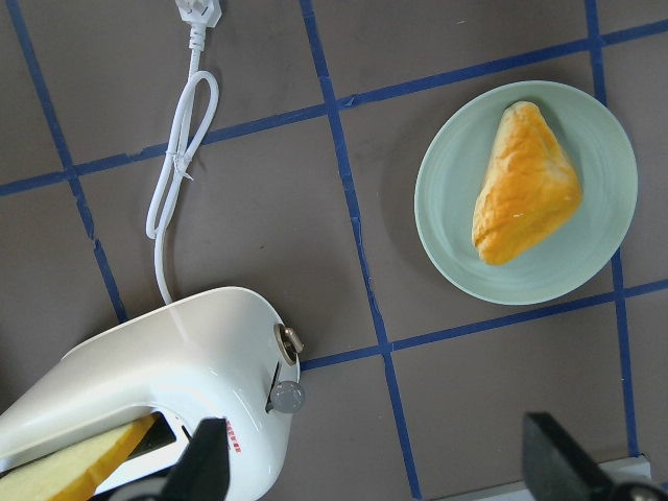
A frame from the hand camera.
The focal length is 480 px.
camera depth of the point at (x=575, y=101)	41.7 cm
camera depth of the point at (x=377, y=104)	43.3 cm
camera depth of the point at (x=163, y=18)	41.1 cm
